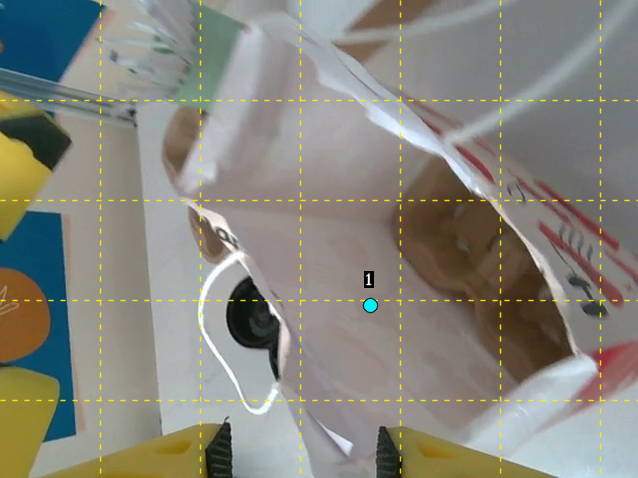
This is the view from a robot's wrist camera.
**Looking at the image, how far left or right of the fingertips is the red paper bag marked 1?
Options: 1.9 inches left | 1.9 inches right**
1.9 inches right

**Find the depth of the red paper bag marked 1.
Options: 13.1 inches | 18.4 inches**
13.1 inches

